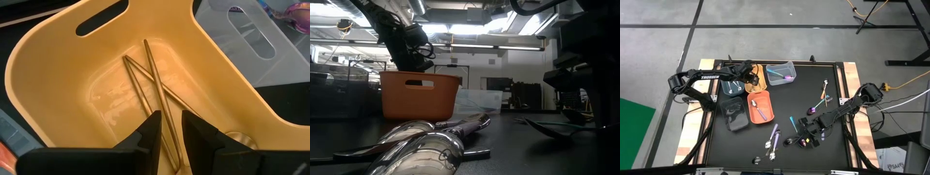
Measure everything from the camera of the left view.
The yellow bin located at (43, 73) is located 89 mm from the end effector's fingertips.
